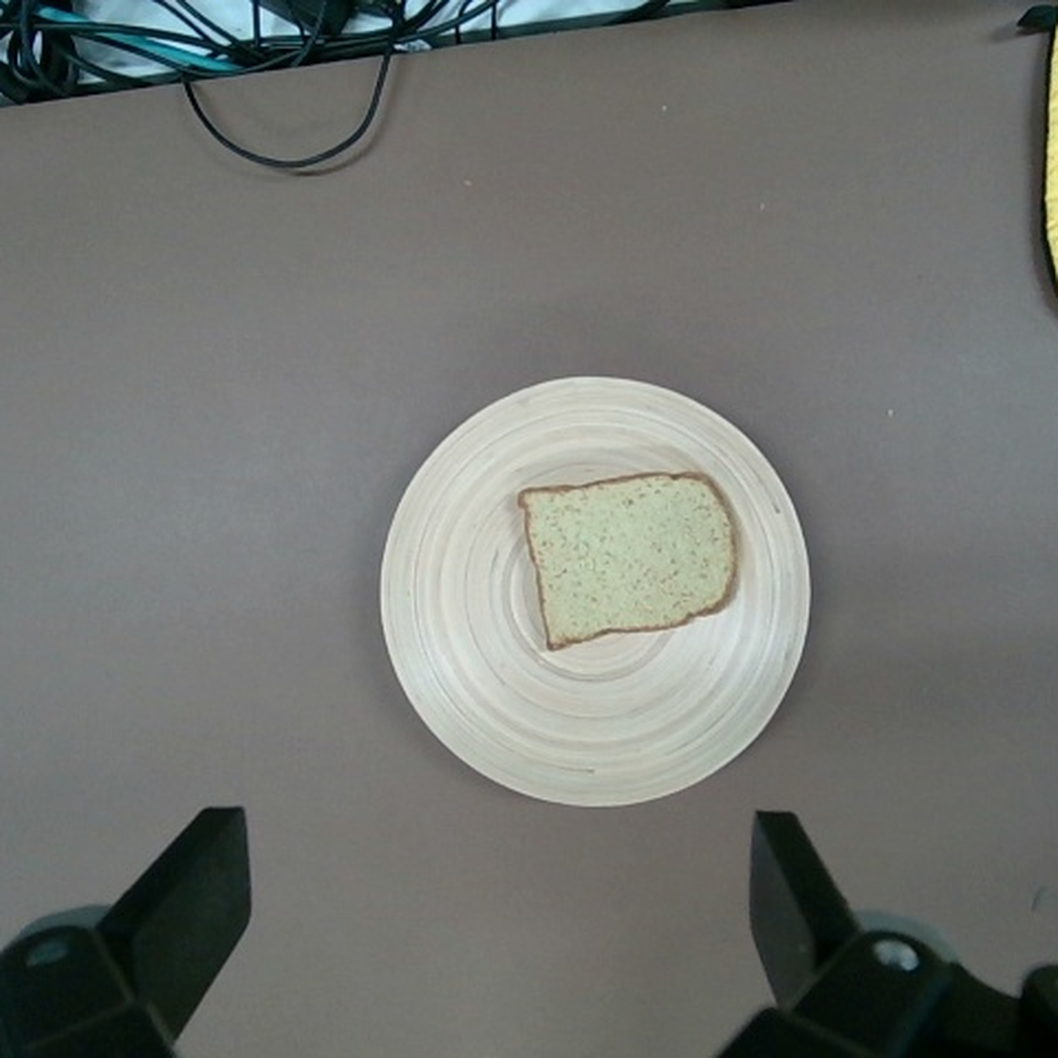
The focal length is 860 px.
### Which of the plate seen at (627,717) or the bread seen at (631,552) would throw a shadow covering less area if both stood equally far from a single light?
the bread

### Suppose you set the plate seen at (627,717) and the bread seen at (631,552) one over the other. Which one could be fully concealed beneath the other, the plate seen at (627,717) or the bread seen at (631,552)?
the bread

